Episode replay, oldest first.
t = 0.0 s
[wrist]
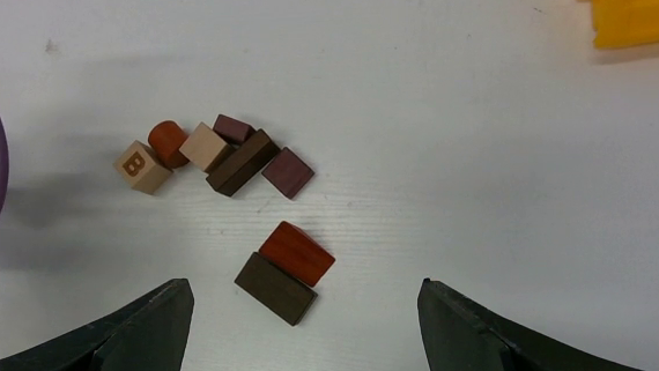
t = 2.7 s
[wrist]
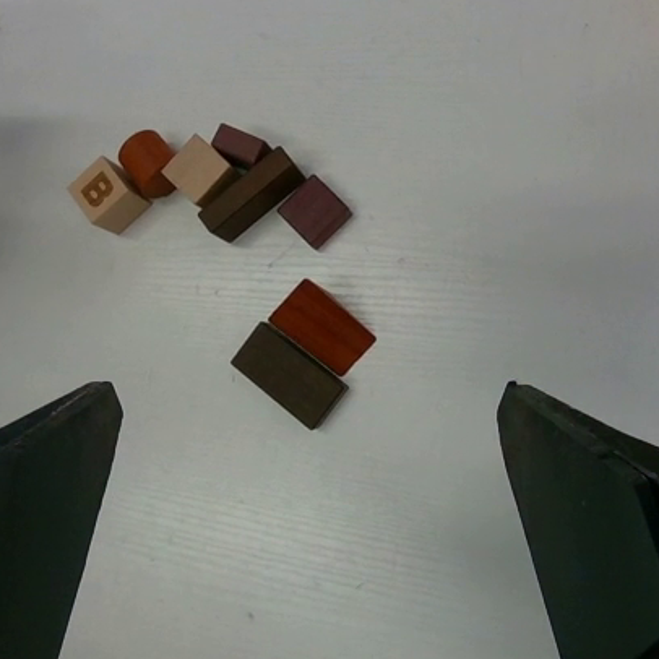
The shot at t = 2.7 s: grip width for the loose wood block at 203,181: 3.3cm
